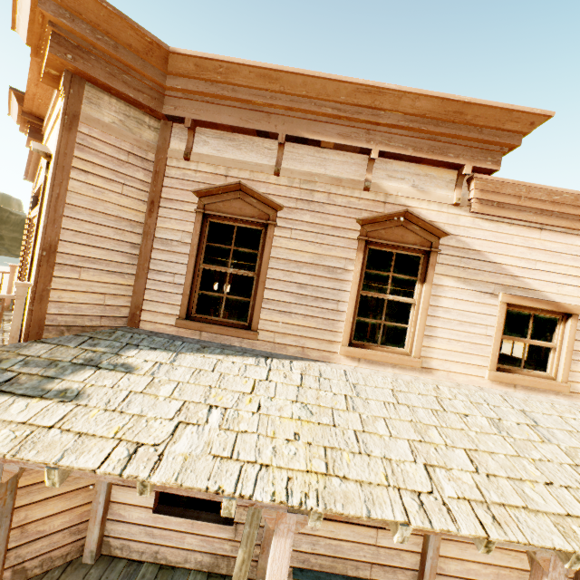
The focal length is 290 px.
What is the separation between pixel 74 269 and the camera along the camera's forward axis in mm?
3947

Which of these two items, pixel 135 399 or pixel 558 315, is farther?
pixel 558 315

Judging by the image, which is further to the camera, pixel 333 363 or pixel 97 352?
pixel 333 363

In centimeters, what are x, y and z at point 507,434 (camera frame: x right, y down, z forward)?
(260, 173, 346)

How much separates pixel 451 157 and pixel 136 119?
15.3 ft

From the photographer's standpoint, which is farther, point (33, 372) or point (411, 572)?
point (411, 572)

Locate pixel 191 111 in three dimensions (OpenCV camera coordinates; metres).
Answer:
(-1.45, -2.63, 4.28)

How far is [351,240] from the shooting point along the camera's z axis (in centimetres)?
451

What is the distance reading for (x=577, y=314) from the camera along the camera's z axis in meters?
4.46

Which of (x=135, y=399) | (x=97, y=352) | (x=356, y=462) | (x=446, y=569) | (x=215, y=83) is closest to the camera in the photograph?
(x=356, y=462)

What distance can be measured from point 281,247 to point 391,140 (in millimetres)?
2266

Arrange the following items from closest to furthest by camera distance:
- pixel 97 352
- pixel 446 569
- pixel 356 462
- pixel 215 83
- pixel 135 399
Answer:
pixel 356 462 → pixel 135 399 → pixel 97 352 → pixel 215 83 → pixel 446 569

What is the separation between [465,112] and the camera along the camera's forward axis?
4023 millimetres

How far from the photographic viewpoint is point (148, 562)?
449cm

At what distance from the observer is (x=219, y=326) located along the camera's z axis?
14.6ft

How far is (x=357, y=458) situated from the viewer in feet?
9.06

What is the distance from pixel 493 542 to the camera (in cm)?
231

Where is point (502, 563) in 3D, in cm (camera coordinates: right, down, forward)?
(330, 425, 451)

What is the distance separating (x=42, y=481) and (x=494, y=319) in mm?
6940

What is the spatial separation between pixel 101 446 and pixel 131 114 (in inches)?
169

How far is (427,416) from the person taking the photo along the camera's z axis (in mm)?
3566

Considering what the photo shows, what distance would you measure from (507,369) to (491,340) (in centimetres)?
54

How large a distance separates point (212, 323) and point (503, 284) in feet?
15.0
